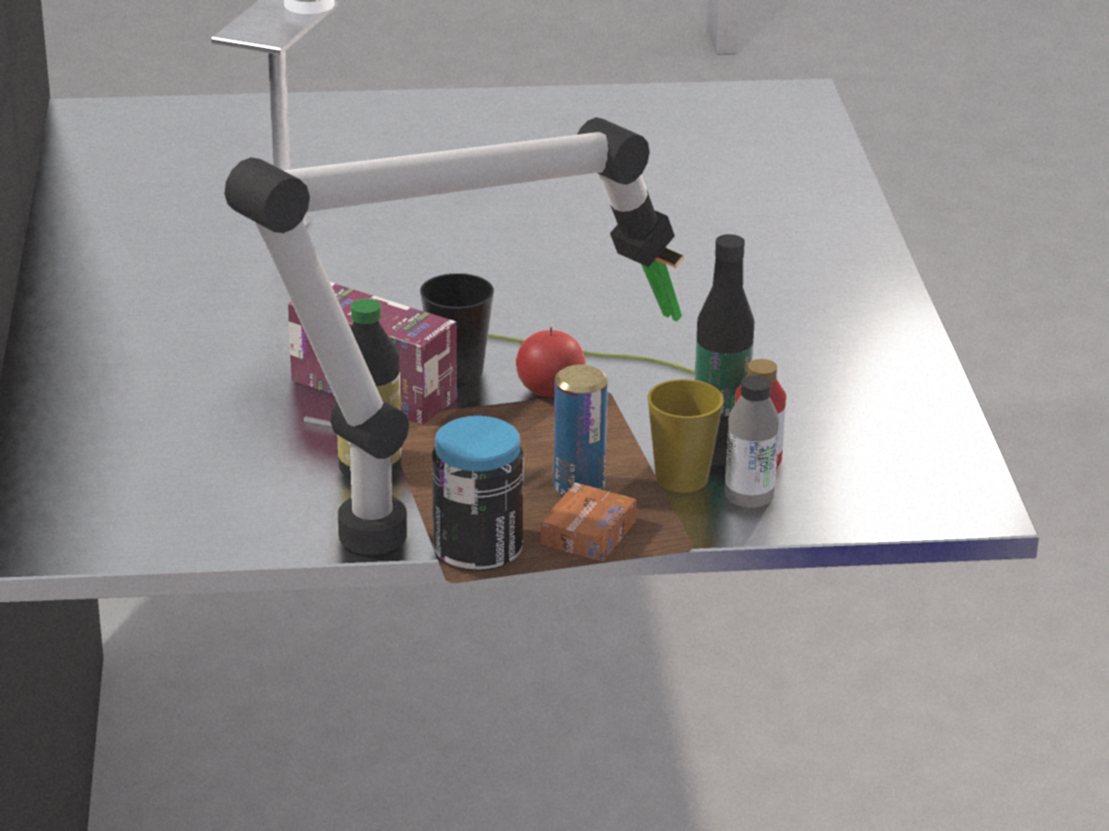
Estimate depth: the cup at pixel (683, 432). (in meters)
2.63 m

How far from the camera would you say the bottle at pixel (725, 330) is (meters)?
2.68 m

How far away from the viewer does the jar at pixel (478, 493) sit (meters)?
2.50 m

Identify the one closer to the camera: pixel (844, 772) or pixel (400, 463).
pixel (400, 463)

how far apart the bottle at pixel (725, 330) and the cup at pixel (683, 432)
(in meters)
0.13 m

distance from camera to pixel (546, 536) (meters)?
2.58 m

